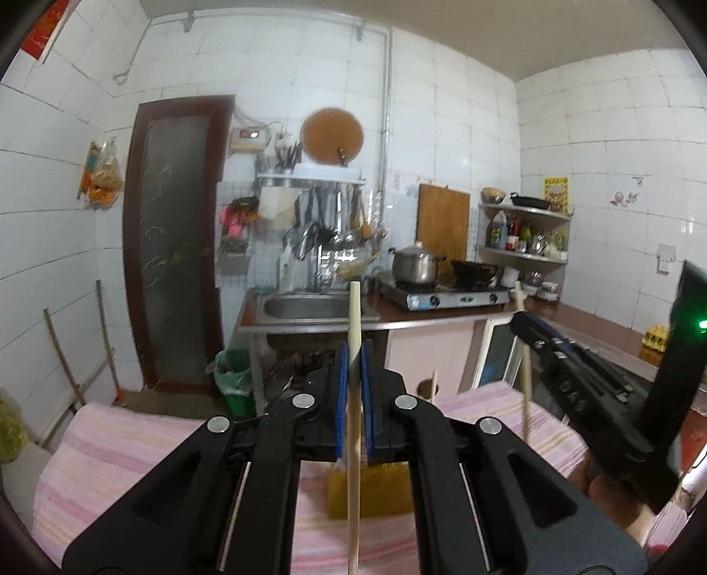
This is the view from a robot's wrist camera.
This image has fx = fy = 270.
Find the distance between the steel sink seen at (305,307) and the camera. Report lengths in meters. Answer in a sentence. The depth is 1.25 metres.
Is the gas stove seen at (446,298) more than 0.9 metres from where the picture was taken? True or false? True.
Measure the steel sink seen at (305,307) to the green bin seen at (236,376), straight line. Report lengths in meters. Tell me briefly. 0.49 metres
